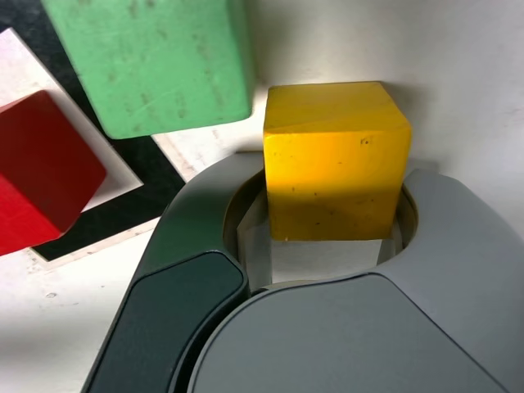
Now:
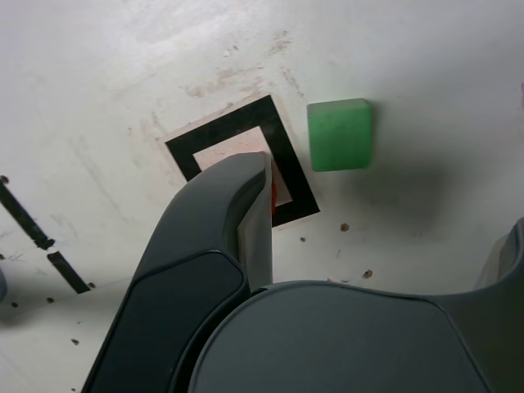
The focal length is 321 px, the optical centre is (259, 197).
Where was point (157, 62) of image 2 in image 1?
out of view
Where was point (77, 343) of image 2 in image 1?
out of view
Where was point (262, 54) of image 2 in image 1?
out of view
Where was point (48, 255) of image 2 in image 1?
out of view
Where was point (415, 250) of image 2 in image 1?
[353, 260]
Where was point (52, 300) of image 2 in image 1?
out of view
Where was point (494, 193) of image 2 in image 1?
[489, 162]
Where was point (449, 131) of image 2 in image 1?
[414, 36]
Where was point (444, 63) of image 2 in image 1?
out of view
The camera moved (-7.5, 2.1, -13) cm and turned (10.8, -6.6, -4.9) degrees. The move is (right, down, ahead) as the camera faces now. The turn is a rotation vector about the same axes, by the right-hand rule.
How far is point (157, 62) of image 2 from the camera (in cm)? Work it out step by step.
Match in image 1: out of view, so can't triangulate
Depth ≈ 24.4 cm
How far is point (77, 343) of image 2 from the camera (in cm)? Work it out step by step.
Match in image 1: out of view, so can't triangulate
Depth ≈ 42.1 cm
